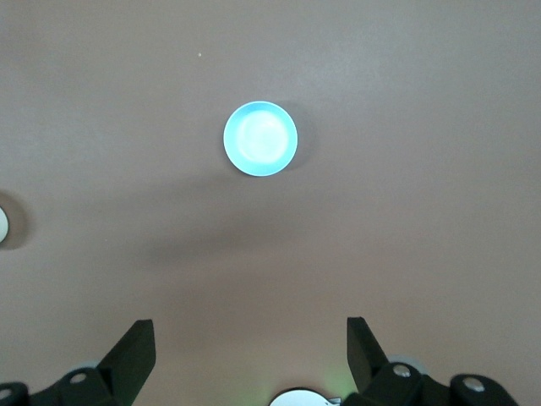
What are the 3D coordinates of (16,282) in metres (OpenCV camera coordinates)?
(-0.519, 0.158, 0.657)

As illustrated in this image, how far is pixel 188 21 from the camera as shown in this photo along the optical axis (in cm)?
52.3

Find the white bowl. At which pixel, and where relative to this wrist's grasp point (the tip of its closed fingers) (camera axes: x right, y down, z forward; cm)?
(2, 224), offset (-49.2, -2.2, 44.0)

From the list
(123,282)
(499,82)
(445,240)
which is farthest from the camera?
(123,282)

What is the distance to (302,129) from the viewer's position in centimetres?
56.3

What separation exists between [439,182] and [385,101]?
17.4cm

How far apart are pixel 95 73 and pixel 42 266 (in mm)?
392

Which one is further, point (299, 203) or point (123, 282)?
point (123, 282)

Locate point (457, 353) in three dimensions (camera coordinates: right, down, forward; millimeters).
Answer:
(381, 306, 667)

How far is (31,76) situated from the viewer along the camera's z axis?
552mm

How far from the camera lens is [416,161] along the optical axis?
56.9cm

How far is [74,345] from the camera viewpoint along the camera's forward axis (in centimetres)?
69.1

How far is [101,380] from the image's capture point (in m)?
0.105

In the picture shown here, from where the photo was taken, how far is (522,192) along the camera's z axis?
22.68 inches

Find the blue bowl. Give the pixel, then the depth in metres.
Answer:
(259, 139), 0.570 metres

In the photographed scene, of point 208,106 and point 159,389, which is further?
point 159,389

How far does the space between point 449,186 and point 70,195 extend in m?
0.692

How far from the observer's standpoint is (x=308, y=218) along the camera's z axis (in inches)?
23.76

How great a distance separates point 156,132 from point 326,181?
311 millimetres
